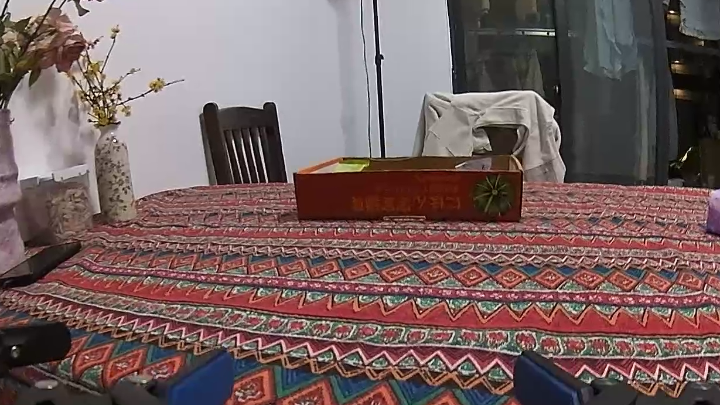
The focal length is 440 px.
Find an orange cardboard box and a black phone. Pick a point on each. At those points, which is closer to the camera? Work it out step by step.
Orange cardboard box: at (405, 186), depth ≈ 58.5 cm
Black phone: at (50, 258), depth ≈ 48.4 cm
Comparison: 48.4 < 58.5
Answer: black phone
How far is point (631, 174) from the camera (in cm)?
237.7
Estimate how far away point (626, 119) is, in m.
2.284
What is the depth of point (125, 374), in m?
0.247
